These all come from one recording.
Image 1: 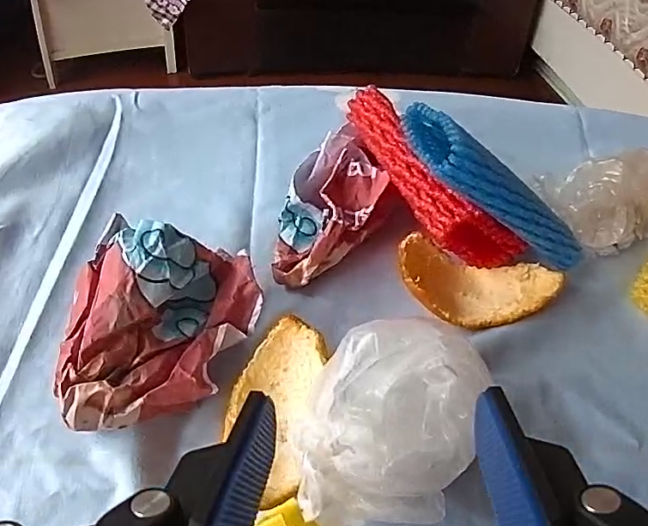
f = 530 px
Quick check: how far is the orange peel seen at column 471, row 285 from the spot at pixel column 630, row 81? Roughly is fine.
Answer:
~0.99 meters
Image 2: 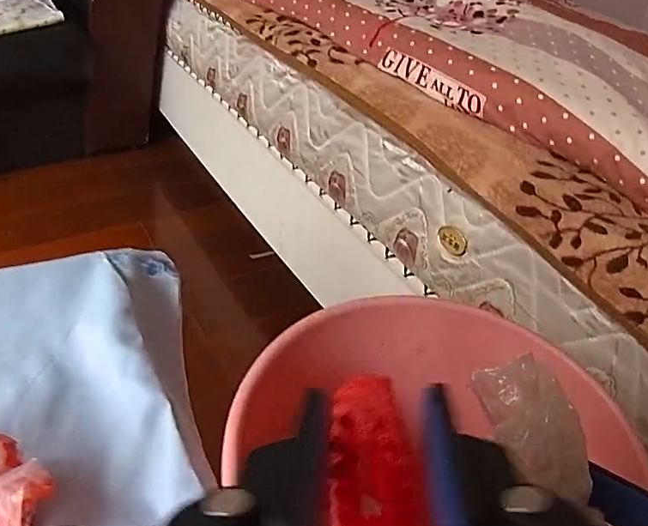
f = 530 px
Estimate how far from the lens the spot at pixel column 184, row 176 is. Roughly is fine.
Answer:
Close to 1.32 meters.
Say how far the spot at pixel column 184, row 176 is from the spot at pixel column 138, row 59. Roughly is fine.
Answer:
Straight line: 0.33 meters.
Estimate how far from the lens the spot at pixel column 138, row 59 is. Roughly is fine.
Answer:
It's roughly 1.20 meters from the lens.
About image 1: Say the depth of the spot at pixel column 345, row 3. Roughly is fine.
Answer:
1.15 meters.
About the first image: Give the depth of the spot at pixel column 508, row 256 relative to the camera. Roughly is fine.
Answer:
I'd say 0.22 meters.
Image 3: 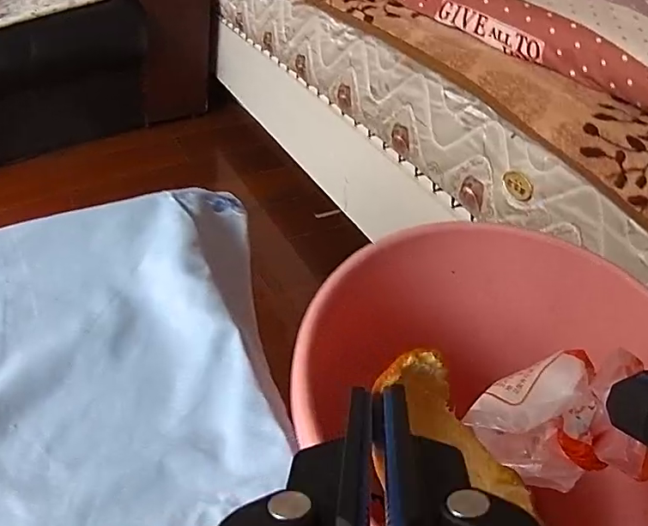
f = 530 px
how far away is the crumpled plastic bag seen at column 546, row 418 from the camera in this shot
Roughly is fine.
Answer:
The crumpled plastic bag seen at column 546, row 418 sits about 0.18 meters away.
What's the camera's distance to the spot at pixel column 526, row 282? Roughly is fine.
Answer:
Roughly 0.31 meters.
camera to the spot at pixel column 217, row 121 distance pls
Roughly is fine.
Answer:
I'd say 1.39 meters.
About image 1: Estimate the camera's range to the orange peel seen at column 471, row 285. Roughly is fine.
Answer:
It's roughly 0.23 meters from the lens.
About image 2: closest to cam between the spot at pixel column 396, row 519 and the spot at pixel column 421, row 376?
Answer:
Pretty sure it's the spot at pixel column 396, row 519.
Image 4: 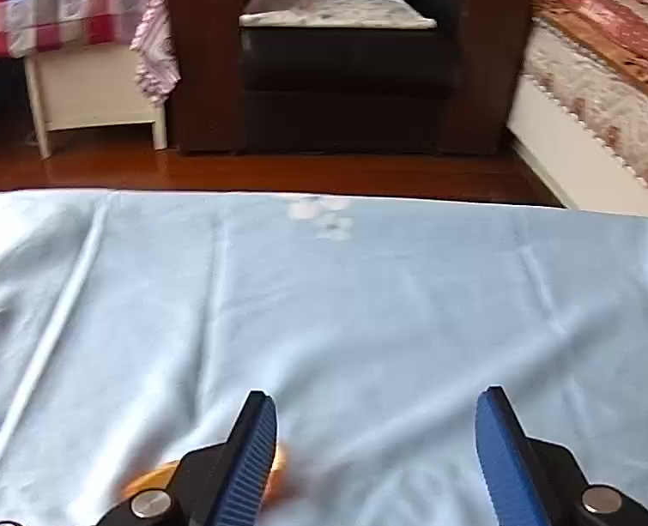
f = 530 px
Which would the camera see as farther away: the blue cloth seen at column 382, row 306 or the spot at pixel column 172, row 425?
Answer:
Looks like the blue cloth seen at column 382, row 306.
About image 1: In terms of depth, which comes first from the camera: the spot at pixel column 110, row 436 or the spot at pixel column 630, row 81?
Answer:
The spot at pixel column 110, row 436 is closer to the camera.
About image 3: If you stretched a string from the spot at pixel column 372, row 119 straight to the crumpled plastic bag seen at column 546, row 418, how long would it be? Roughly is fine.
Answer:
Best guess: 0.69 meters.
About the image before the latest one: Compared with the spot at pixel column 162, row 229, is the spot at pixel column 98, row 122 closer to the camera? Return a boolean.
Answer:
False
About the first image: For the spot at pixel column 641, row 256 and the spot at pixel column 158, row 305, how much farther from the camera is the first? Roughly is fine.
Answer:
0.06 meters.
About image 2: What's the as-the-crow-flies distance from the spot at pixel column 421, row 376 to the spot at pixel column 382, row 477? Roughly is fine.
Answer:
approx 0.24 meters
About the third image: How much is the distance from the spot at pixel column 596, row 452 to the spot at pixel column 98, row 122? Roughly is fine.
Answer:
Looks like 1.33 meters.
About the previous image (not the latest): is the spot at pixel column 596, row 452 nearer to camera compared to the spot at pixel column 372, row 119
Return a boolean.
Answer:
True
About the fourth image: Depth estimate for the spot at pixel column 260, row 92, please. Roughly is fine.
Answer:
1.27 meters.
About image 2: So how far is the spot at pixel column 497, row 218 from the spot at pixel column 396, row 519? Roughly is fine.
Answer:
0.52 meters
